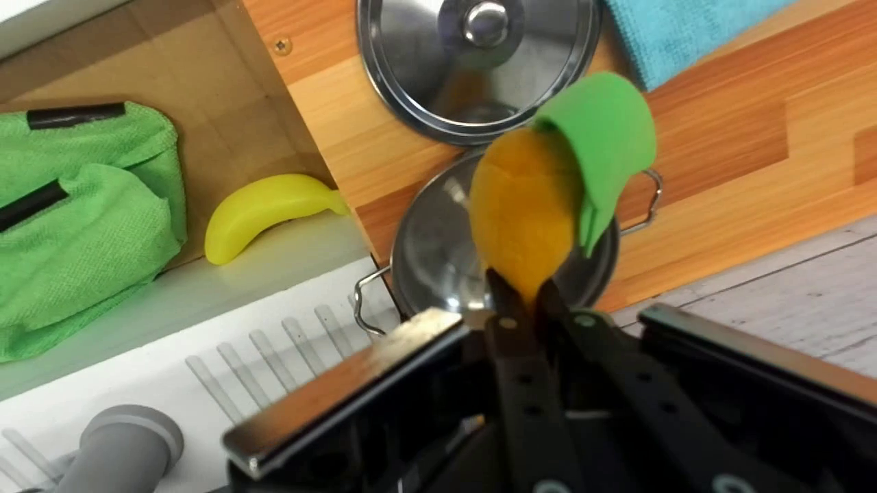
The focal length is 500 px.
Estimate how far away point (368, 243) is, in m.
0.240
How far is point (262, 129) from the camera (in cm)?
30.4
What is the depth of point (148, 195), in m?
0.268
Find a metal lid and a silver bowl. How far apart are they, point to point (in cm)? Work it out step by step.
Metal lid: at (438, 61), depth ≈ 20.6 cm
Silver bowl: at (430, 237), depth ≈ 22.6 cm
Gap in the image plane ≈ 7.1 cm
Depth gap = 22.6 − 20.6 = 2.0 cm
Total distance = √(gap in the image plane² + depth gap²) = √(7.1² + 2.0²) = 7.4 cm
